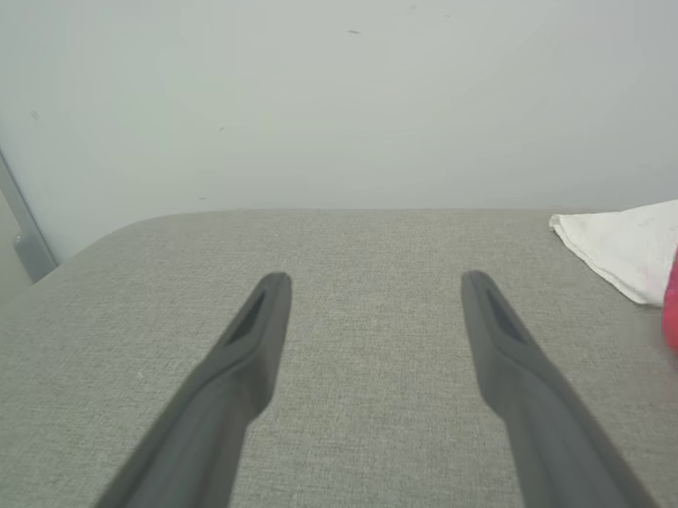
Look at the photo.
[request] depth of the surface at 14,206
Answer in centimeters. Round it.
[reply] Roughly 78 cm.
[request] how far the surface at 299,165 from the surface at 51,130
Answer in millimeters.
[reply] Close to 400 mm.
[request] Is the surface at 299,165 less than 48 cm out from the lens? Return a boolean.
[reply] False
